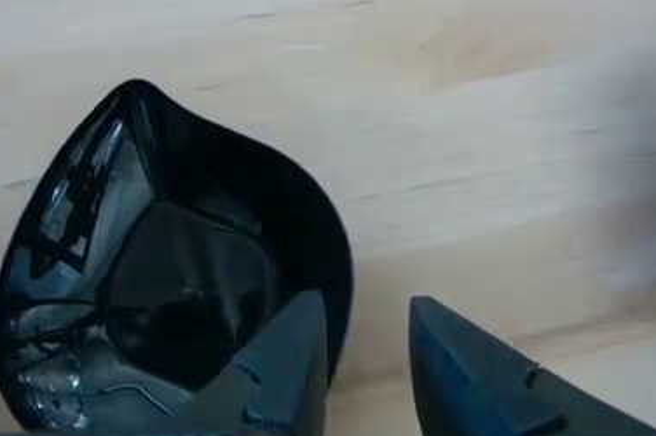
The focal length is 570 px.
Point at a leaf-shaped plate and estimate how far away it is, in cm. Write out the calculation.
Location: (171, 276)
Edge pixels: (6, 255), (349, 255)
Size in pixels = 349 - 6 = 343 px
Real size ≈ 8.4 cm
Depth = focal length · real size / size in pixels = 570 · 8.4 / 343 = 14.0 cm
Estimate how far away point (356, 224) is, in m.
0.164
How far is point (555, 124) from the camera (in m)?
0.167
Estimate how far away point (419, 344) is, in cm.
9.4
